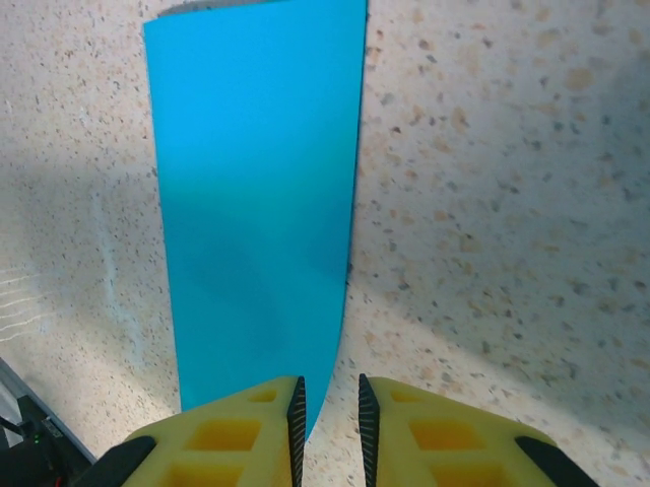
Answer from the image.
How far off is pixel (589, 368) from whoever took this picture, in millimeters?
87 millimeters

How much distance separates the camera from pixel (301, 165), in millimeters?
124 millimeters

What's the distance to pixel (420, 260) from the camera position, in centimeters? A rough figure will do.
11 centimeters

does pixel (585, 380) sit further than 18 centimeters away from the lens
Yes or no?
no

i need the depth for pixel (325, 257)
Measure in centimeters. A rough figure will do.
13 centimeters

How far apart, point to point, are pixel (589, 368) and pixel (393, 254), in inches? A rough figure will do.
2 inches

